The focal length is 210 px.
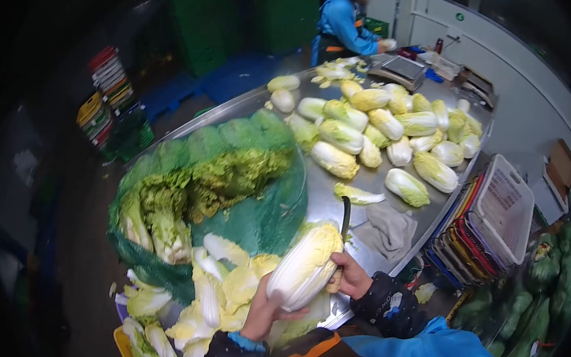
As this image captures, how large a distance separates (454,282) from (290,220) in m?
1.151

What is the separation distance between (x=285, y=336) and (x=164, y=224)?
48.3cm

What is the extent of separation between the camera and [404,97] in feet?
2.403

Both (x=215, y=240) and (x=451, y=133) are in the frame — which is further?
(x=451, y=133)

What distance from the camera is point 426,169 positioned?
66.3 centimetres

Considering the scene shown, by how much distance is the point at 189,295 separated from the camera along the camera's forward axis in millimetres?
562

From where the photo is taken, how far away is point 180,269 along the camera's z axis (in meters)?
0.522

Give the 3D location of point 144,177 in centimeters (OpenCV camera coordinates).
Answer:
(-46.7, -0.4, 55.9)

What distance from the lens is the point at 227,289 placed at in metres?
0.474

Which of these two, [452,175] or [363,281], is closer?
[363,281]

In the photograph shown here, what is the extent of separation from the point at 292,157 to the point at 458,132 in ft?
2.588

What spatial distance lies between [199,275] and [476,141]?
1.344 meters

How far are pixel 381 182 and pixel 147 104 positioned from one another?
3839 millimetres

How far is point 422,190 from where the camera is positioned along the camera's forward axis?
1.961 feet

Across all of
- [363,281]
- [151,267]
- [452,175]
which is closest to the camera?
[363,281]

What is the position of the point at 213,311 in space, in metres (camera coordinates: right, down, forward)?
(-0.189, 0.338, 0.421)

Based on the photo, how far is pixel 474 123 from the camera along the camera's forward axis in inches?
30.02

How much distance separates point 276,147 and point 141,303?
730 millimetres

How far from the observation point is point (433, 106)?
0.734 meters

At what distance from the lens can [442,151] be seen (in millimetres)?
671

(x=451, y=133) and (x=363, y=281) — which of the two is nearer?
(x=363, y=281)

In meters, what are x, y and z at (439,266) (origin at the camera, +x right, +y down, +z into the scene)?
(0.934, 0.544, 0.902)

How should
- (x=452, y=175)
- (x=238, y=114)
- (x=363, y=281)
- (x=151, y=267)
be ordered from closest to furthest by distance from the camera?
(x=363, y=281)
(x=151, y=267)
(x=452, y=175)
(x=238, y=114)
